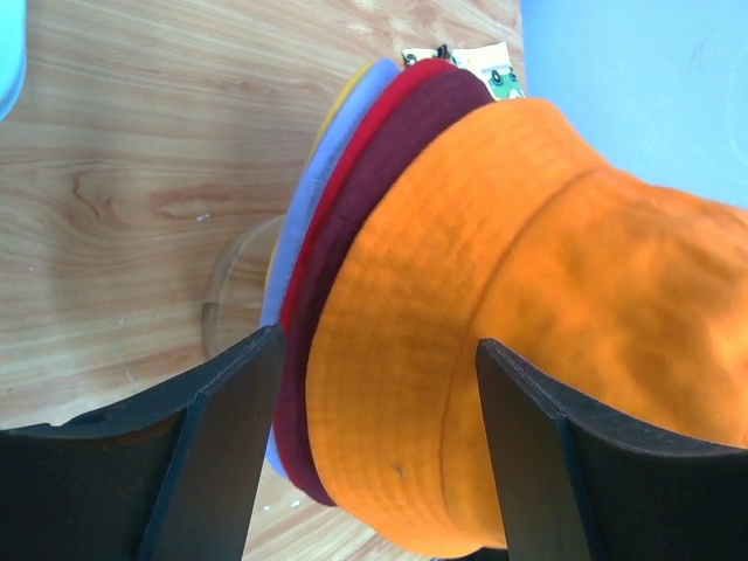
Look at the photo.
hey, quick one: if someone slid the round-based stand seen at (x=231, y=303) over to the orange hat seen at (x=510, y=236), would it be getting closer to the camera or farther from it?
Answer:
Closer.
Please indicate whether the round-based stand seen at (x=231, y=303) is to the left or right of the robot's gripper in the image.
Answer:
Left.
Which horizontal direction does the round-based stand seen at (x=231, y=303) take toward the orange hat seen at (x=510, y=236) in this image, right or left?
Answer:
Right.
